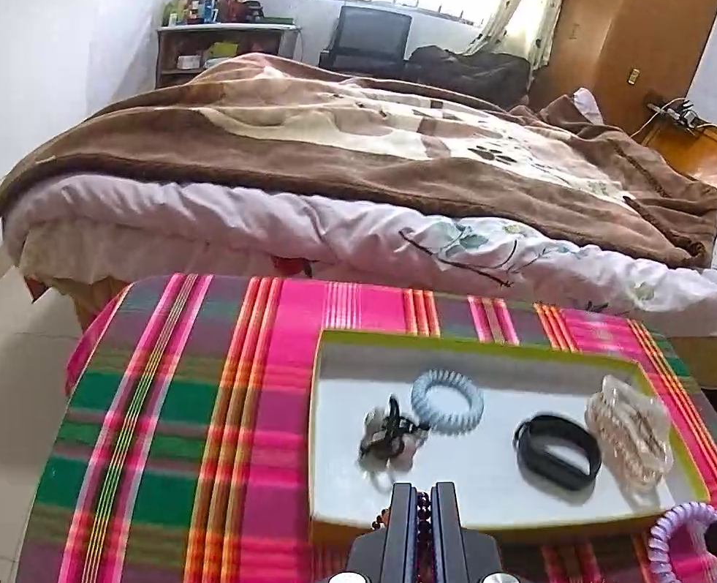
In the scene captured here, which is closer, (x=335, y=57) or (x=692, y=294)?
(x=692, y=294)

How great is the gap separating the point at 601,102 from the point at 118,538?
235.7cm

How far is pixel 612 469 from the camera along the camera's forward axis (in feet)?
0.902

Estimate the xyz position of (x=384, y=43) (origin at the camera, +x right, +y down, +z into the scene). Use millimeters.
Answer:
(98, -1498, 2404)

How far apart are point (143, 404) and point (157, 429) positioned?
0.025 metres

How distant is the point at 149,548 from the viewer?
19.7cm

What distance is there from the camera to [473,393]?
31.6cm

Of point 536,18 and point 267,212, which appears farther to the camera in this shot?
point 536,18

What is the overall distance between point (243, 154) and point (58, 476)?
669 mm

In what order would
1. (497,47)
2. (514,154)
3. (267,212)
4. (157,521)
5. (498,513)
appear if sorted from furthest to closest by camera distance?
(497,47)
(514,154)
(267,212)
(498,513)
(157,521)

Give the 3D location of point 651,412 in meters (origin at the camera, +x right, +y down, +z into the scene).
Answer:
(0.225, 0.087, 0.284)

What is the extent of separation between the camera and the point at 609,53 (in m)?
1.718

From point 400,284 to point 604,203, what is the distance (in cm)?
71.5

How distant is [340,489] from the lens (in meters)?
0.245

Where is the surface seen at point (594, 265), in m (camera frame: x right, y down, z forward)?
(0.404, -0.059, 0.706)

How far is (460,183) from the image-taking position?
0.891 m

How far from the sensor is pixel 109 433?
25.3 cm

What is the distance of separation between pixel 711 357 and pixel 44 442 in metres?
1.488

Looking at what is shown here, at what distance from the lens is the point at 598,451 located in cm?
27.3

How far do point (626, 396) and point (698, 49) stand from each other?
7.978 feet

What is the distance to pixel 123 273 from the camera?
65.2 centimetres

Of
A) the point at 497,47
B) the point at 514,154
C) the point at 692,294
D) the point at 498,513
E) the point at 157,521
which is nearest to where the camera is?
the point at 157,521
